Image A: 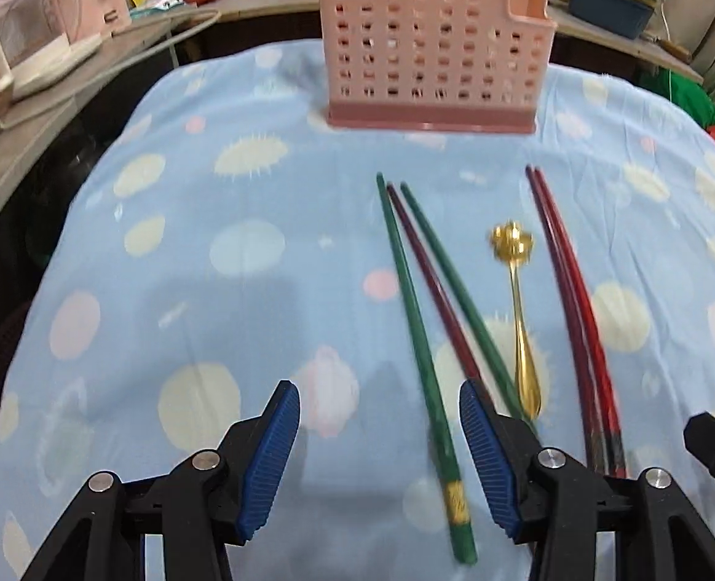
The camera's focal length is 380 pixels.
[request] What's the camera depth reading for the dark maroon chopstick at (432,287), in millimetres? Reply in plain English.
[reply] 204 millimetres from the camera.
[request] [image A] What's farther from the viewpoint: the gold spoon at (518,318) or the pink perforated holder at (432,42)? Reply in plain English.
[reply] The pink perforated holder, I'd say.
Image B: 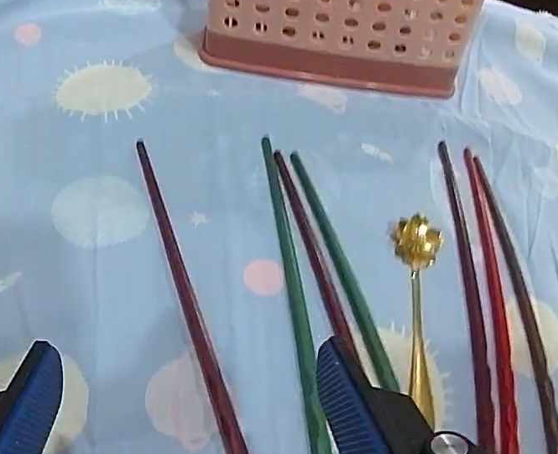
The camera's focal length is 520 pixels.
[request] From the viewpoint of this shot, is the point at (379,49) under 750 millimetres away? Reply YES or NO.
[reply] YES
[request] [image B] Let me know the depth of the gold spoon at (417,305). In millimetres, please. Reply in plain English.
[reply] It's about 246 millimetres away.
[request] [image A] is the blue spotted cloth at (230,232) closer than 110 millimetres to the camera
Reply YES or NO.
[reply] NO
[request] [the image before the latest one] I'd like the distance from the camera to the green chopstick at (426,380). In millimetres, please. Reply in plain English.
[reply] 174 millimetres.
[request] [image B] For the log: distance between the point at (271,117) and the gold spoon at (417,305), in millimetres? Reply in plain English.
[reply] 142 millimetres
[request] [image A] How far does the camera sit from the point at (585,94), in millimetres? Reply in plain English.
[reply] Looks like 320 millimetres.
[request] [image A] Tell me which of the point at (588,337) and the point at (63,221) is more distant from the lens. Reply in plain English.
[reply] My answer is the point at (63,221).
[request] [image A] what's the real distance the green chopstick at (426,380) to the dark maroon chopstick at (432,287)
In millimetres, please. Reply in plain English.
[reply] Close to 54 millimetres.
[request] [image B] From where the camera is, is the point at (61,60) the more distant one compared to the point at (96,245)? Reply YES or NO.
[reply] YES
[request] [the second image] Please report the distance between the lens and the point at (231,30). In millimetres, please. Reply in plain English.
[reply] Roughly 317 millimetres from the viewpoint.
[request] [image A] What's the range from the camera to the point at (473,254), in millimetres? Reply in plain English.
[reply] It's roughly 217 millimetres from the lens.
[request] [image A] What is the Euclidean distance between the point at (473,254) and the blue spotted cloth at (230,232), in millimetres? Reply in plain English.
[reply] About 153 millimetres.
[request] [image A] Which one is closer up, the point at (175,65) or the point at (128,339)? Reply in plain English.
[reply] Looks like the point at (128,339).
